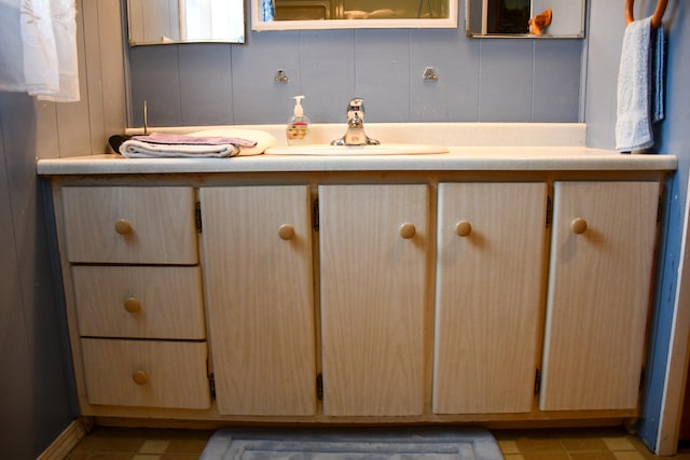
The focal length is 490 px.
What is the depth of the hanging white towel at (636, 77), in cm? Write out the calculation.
Endpoints: (640, 19), (638, 150)
Real span ≈ 28.9 cm
Span in the image = sqrt((640 - 638)^2 + (150 - 19)^2) = 131 px
Depth = focal length * real span / span in the image = 490 * 28.9 / 131 = 108.1 cm
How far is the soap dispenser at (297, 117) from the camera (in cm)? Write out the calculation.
Endpoints: (297, 95), (297, 145)
Real span ≈ 14.8 cm
Span in the image = 145 - 95 = 50 px
Depth = focal length * real span / span in the image = 490 * 14.8 / 50 = 145.0 cm
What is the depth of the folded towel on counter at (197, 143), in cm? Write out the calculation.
Endpoints: (122, 143), (275, 143)
Real span ≈ 34.2 cm
Span in the image = 275 - 122 = 153 px
Depth = focal length * real span / span in the image = 490 * 34.2 / 153 = 109.5 cm
